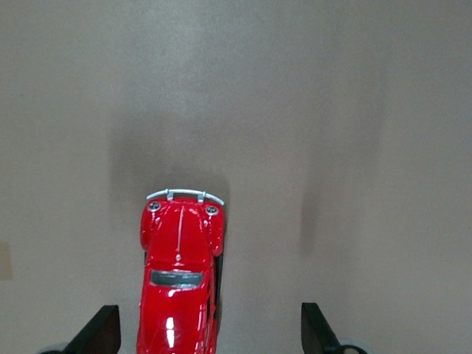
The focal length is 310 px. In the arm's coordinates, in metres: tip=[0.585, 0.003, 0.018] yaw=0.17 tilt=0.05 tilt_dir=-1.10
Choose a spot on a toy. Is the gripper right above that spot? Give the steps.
Toy: at (178, 290)
Where the gripper would land: (212, 310)
Error right in the picture ≈ -0.016 m
Error up in the picture ≈ 0.017 m
Picture right, in the arm's axes = (cos(yaw), sin(yaw)) = (cos(0.17), sin(0.17)) = (0.986, 0.169)
Picture up, in the arm's axes = (-sin(yaw), cos(yaw)) = (-0.169, 0.986)
Move = error right · picture right + error up · picture up = -0.016 · (0.986, 0.169) + 0.017 · (-0.169, 0.986) = (-0.019, 0.014) m
Target = tip + move = (0.585, 0.003) + (-0.019, 0.014) = (0.566, 0.017) m
Length of the move = √((-0.019)² + 0.014²) = 0.024 m
Lined up (within 0.02 m)? 0.024 ≥ 0.02, so no
